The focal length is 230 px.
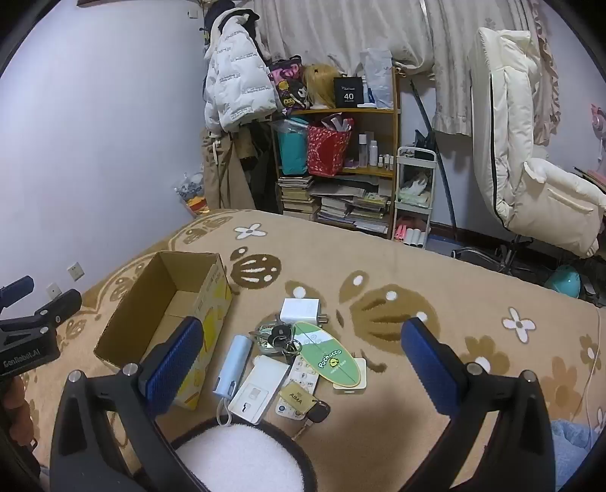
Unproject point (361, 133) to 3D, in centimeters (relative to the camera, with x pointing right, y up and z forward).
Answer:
(32.4, 64.3, 113.0)

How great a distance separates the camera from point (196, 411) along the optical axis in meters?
0.257

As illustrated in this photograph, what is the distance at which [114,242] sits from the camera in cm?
105.5

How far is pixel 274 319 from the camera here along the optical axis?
1.305ft

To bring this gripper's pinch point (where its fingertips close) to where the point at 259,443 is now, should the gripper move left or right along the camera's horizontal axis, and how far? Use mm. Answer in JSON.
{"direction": "left", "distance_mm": 55}

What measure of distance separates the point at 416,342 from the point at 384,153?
1.285 metres

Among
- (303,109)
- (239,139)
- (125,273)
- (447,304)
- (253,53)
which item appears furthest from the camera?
(239,139)

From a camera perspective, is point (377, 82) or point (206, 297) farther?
point (377, 82)

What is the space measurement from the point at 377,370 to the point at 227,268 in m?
0.381

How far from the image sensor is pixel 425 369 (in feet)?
0.237

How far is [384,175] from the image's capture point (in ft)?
3.470

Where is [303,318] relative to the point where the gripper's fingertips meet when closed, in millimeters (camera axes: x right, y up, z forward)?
(2, -73, 240)

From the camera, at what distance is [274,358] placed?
1.116ft

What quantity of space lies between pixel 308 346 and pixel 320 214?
109.4 cm

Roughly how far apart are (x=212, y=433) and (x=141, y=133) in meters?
1.482

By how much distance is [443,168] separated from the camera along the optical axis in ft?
3.567

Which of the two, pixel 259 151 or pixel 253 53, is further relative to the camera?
pixel 259 151

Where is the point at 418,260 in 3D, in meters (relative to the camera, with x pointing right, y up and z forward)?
(0.273, -0.021, 0.499)

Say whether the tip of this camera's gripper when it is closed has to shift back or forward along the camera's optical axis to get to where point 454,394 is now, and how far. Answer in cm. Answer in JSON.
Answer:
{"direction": "back", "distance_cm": 7.7}

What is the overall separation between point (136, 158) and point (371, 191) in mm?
1381

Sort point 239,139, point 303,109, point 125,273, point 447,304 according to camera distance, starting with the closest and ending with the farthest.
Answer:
point 447,304 → point 125,273 → point 303,109 → point 239,139

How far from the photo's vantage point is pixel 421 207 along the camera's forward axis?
3.258 feet

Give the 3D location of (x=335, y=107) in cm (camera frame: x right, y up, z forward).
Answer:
(17.5, 73.9, 103.1)

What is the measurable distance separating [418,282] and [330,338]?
0.232 metres

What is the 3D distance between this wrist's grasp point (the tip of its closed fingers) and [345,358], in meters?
0.208

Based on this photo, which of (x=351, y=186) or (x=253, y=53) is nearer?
(x=253, y=53)

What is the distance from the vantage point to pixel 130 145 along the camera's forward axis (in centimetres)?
98.2
